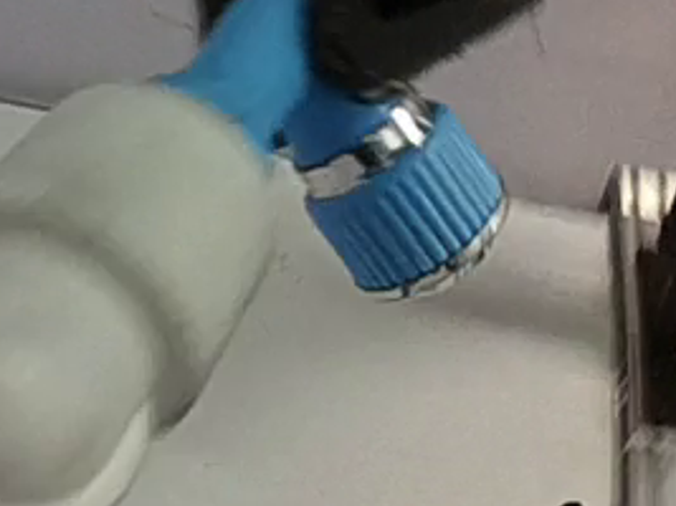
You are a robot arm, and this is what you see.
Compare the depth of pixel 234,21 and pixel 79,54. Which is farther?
pixel 79,54
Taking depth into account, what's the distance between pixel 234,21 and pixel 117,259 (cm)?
7.7 centimeters
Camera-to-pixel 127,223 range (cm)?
9.3 centimeters
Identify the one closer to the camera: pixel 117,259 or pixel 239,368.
pixel 117,259
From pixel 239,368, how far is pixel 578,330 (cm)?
28.1 centimeters
